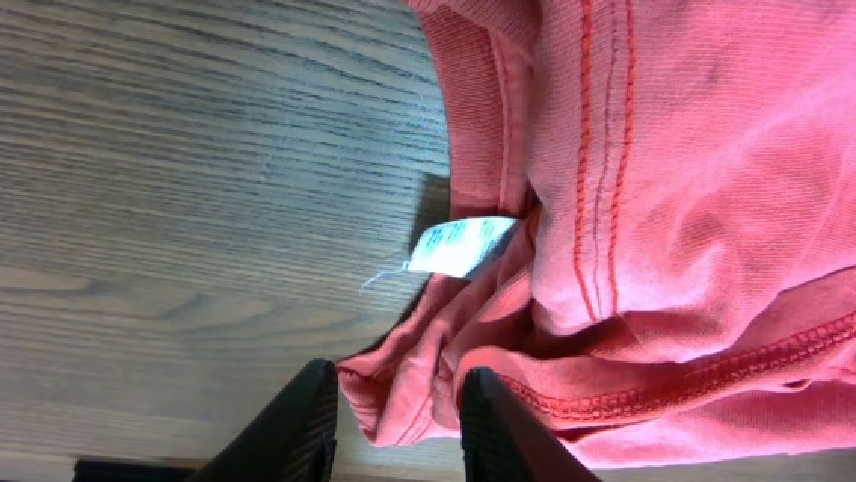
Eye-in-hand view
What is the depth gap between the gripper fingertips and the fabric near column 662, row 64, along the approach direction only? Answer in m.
0.022 m
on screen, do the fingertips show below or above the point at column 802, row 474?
Above
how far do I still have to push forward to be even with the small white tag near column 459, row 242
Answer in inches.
2.5 in
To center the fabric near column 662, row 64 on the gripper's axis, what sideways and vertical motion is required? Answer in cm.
Right by 4.9 cm, up by 5.7 cm
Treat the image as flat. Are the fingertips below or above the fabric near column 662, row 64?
Below
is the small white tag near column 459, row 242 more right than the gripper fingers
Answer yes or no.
Yes
